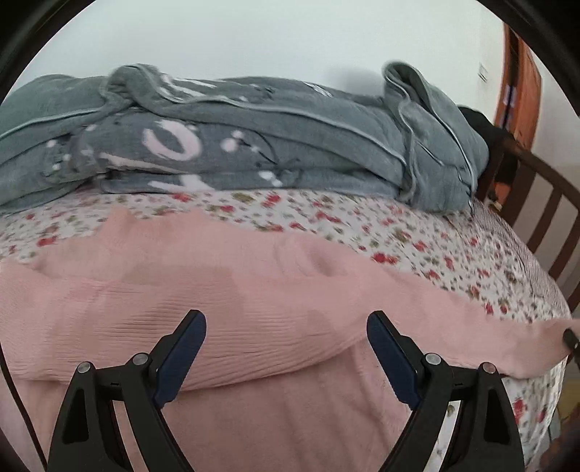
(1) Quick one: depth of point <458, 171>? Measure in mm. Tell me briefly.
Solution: 372 millimeters from the camera.
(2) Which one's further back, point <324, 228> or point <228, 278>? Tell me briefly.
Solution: Point <324, 228> is the more distant one.
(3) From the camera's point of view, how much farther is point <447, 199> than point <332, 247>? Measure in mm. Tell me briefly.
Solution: Point <447, 199> sits 140 millimeters further back.
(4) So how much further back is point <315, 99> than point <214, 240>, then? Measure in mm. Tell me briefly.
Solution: Looks like 126 millimeters.
